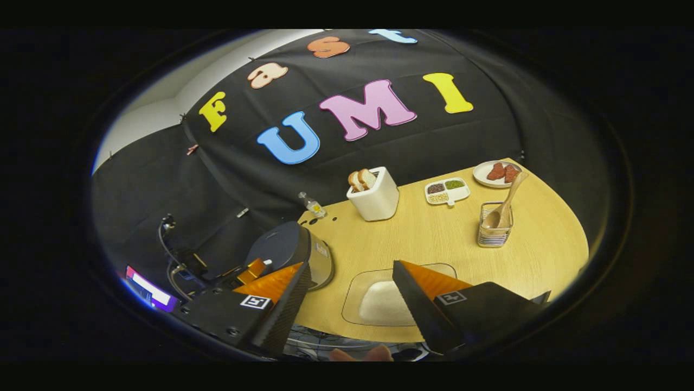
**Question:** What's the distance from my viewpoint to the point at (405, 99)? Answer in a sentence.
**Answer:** The picture puts the point at (405, 99) at a depth of 614 millimeters.

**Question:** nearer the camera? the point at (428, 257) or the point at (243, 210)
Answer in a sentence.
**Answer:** Comparing the point at (428, 257) with the point at (243, 210), the nearer to the camera is the point at (428, 257).

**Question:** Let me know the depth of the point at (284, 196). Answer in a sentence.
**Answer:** The depth at the point at (284, 196) is 1024 millimeters.

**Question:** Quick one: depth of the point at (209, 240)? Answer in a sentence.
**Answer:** By my estimate, the point at (209, 240) is 1075 millimeters from the camera.

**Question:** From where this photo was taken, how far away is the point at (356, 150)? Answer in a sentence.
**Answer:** Along the camera's viewing axis, the point at (356, 150) is 818 millimeters out.

